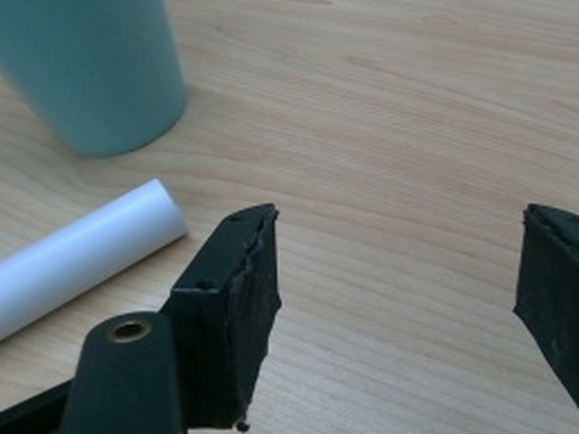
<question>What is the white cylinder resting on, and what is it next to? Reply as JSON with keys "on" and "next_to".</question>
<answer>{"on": "wooden surface", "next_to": "teal cup"}</answer>
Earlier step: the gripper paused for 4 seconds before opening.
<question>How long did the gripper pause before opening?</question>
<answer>The gripper paused for 4 seconds.</answer>
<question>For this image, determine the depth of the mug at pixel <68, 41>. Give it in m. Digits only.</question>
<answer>0.201</answer>
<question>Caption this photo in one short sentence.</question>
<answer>An open black gripper over a wooden surface with a teal cup and a white cylinder.</answer>
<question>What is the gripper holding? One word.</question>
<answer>Nothing</answer>
